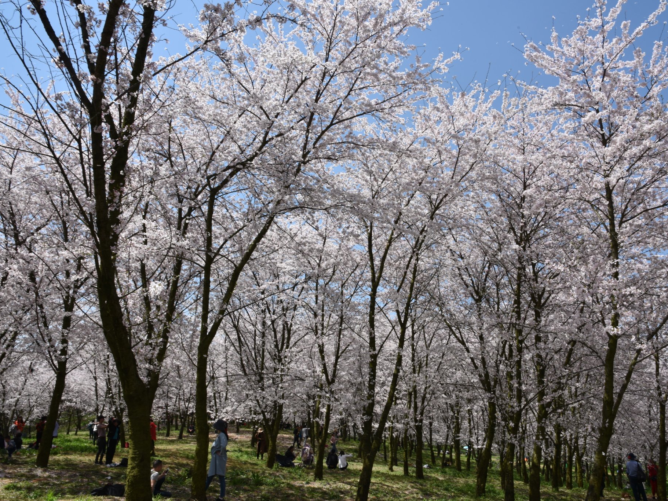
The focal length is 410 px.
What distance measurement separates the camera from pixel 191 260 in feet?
23.8

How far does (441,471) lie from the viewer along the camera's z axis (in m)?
20.5

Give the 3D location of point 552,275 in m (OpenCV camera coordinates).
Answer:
(4.81, 0.55, 8.89)

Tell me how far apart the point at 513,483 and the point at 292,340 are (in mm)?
12971

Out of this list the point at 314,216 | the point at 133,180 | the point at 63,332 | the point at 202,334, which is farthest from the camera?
the point at 63,332

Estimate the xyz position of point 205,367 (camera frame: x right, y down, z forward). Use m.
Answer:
(-2.18, 1.99, 7.11)

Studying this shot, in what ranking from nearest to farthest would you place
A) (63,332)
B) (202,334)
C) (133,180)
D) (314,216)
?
(133,180), (202,334), (314,216), (63,332)

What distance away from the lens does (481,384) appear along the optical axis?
1072 centimetres

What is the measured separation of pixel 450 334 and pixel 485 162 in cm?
635

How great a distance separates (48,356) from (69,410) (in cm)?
4115

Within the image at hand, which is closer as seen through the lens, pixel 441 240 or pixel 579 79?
pixel 579 79

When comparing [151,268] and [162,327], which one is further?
[151,268]

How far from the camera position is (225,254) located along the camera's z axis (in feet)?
30.3

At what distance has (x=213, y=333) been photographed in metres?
6.83

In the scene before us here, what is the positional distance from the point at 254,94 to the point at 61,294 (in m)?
7.80

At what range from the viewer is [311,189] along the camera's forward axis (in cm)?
711

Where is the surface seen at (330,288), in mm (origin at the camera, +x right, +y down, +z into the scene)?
(-85, 945, 10394)

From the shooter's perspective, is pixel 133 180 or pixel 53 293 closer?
pixel 133 180

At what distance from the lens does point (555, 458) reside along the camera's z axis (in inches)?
603

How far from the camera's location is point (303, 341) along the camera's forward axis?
1954cm

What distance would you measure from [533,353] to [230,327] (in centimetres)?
1313

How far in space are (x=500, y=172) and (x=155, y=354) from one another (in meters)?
8.63

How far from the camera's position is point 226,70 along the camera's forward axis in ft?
24.4
